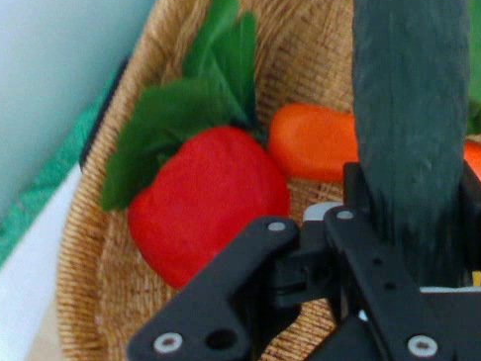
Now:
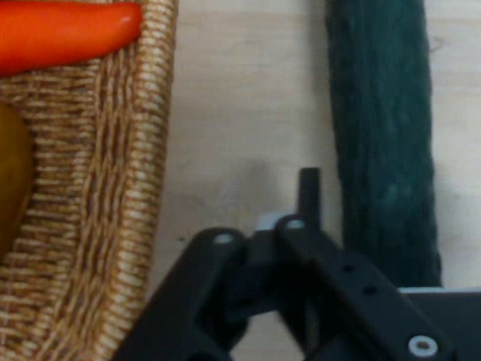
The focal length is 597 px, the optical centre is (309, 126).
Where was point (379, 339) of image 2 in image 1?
on the gripper
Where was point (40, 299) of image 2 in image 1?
out of view
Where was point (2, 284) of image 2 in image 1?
hidden
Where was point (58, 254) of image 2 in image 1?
out of view
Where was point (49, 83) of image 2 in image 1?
out of view
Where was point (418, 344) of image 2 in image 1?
on the gripper
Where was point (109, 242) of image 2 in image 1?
out of view
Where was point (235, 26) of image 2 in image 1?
out of view
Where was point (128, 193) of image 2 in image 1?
out of view
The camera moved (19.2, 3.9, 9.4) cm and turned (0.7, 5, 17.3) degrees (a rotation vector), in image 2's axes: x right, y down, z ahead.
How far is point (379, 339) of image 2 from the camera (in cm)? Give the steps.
Same point in image 1: it moves with the camera, so can't triangulate
Depth by eye: about 9.5 cm
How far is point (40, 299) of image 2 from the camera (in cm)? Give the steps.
Same point in image 1: out of view, so can't triangulate
Depth by eye: about 23.0 cm
